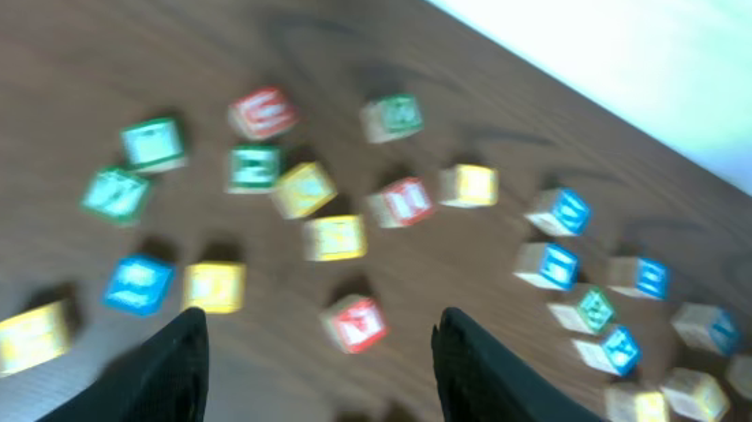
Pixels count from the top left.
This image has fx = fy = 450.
Prompt: If a sheet were pulled sideways across the picture so it covered the blue-framed cube at column 138, row 287 before the pale-yellow-topped wooden cube at column 335, row 232, which side would it come from, right or left?
Response: left

Prompt: If the image were wrongly displayed as its mirror image, which way would one look from the pale-yellow-topped wooden cube at column 335, row 232 to find the acorn cube at column 558, row 216, left or right?
Response: left

Prompt: Imagine wiping the image blank with a sideways stroke beginning at the right border. Does the acorn cube at column 558, row 216 vanish ahead of the centre point?
Response: yes

